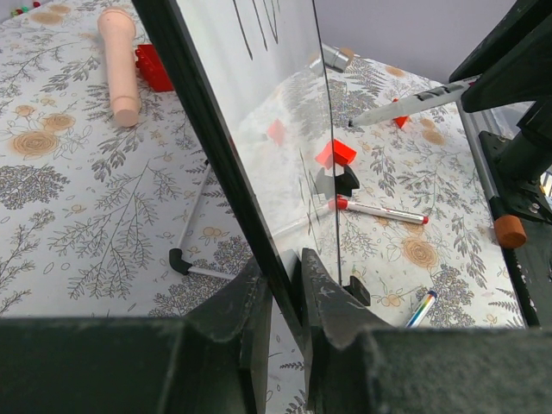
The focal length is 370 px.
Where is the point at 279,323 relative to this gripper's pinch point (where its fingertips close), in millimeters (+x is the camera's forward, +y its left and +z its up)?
(153, 1, -75)

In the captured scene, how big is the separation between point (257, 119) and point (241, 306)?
0.052 metres

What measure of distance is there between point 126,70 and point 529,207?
1.801ft

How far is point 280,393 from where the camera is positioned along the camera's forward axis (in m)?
0.264

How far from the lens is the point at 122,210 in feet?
1.133

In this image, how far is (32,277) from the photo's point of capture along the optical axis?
283 millimetres

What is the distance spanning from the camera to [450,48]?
74.0 cm

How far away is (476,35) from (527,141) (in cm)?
33.9

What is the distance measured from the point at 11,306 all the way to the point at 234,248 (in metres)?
0.170

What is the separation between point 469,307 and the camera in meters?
0.356

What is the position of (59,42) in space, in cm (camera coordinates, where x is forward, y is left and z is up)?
(51.7, 29.6, 22.5)

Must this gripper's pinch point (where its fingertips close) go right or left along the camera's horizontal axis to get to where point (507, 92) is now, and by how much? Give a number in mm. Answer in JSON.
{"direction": "right", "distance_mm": 118}

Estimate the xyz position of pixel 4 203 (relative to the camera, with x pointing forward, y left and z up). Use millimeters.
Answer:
(323, 232, 3)

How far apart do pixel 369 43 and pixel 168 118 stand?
0.500 metres

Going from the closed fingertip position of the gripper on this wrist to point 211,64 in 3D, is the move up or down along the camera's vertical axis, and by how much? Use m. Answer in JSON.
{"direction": "up", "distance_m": 0.049}

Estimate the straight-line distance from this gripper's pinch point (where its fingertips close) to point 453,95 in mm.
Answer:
133

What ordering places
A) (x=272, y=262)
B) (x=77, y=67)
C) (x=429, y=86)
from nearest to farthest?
(x=272, y=262), (x=77, y=67), (x=429, y=86)

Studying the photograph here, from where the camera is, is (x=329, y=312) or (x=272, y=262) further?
(x=272, y=262)

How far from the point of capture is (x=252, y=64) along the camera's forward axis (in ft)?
0.343

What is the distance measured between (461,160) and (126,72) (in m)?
0.482

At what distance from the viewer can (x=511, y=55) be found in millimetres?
178

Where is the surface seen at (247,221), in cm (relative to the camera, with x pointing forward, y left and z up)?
(9.5, 0.7, -0.4)

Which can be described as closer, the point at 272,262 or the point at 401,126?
the point at 272,262

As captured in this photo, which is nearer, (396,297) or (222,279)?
(222,279)

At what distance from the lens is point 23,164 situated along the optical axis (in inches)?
14.04

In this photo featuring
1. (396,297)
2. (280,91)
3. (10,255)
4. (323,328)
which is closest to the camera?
(323,328)

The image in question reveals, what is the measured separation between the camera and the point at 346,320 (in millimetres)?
77
